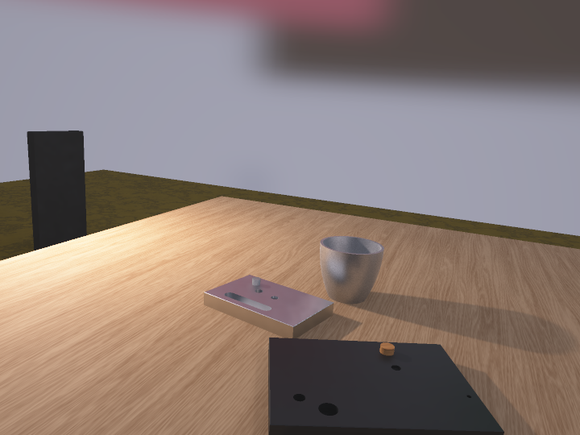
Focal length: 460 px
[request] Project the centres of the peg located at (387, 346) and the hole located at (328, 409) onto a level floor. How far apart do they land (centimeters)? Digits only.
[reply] 13.5
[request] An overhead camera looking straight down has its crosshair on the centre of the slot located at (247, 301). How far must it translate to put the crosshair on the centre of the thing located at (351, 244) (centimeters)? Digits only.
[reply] 17.7
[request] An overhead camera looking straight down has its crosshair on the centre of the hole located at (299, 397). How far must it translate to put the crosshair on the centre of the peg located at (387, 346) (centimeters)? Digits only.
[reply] 14.1
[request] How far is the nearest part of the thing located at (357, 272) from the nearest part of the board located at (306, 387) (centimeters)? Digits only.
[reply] 14.0
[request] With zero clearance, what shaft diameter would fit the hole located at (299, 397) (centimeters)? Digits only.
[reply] 1.2
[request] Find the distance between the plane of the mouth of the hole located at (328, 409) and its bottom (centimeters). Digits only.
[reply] 1.0
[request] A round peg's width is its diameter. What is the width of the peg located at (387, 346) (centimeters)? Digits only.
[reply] 1.6
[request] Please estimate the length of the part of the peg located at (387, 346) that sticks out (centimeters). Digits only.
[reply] 0.8
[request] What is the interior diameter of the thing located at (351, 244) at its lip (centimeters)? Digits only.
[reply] 9.1
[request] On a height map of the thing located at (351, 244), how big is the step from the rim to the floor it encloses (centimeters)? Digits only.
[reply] 7.9
